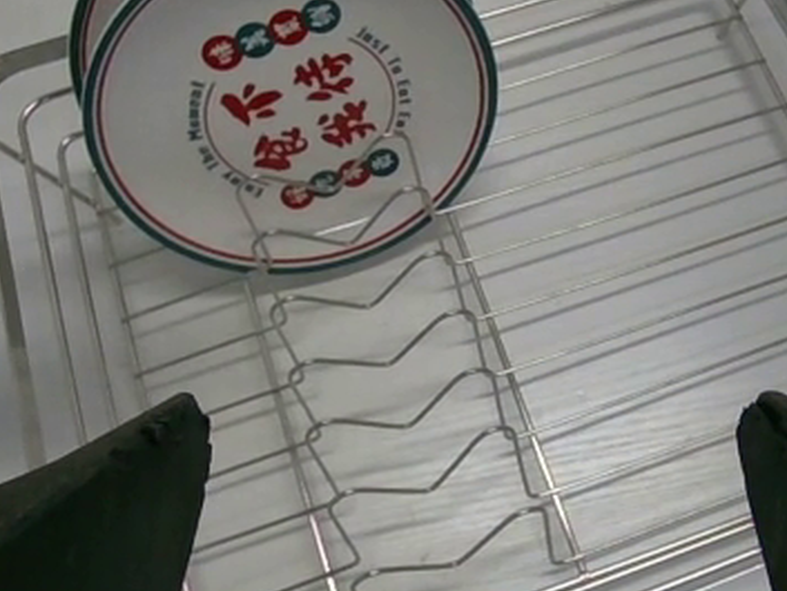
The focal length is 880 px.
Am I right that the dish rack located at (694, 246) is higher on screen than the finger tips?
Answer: yes
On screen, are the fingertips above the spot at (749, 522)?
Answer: yes
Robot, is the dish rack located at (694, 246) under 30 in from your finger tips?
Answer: yes
